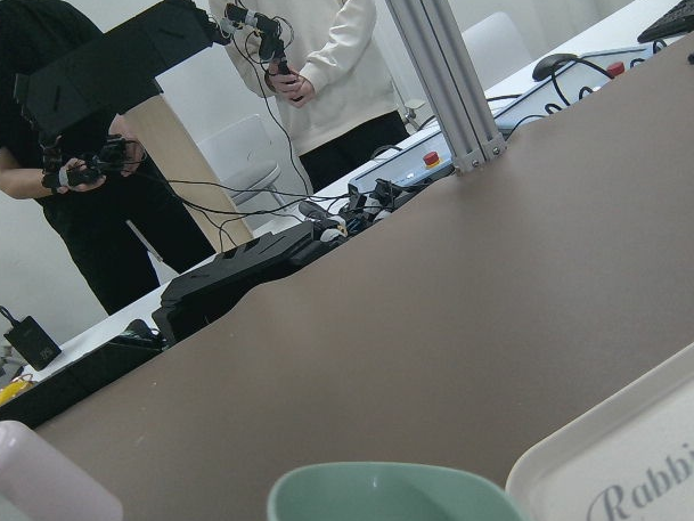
Distance from the surface at (x=70, y=514) to the surface at (x=290, y=312)?
0.346 m.

Distance from the surface at (x=226, y=116) to the surface at (x=323, y=333)?
2.049 m.

Distance from the surface at (x=27, y=17) to the surface at (x=589, y=377)?
1.754 m.

Is it the surface at (x=226, y=116) or the surface at (x=290, y=312) that's closer to the camera?
The surface at (x=290, y=312).

distance camera the surface at (x=267, y=282)
0.703 m.

